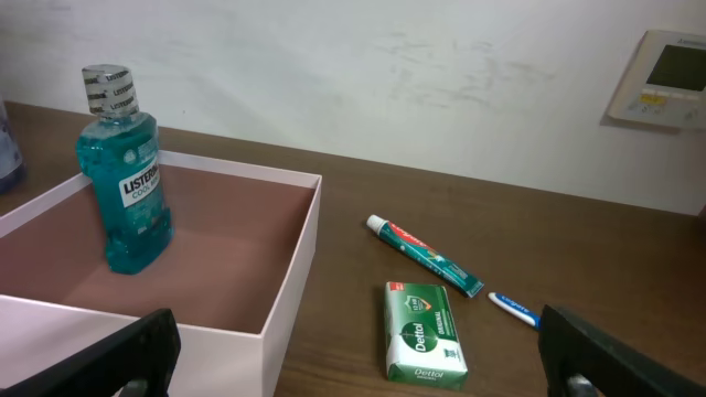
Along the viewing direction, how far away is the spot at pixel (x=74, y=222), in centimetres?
Around 28.8 cm.
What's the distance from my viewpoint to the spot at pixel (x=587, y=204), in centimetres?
Roughly 59.7 cm from the viewpoint.
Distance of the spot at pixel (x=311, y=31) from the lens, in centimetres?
It's roughly 54.0 cm from the lens.
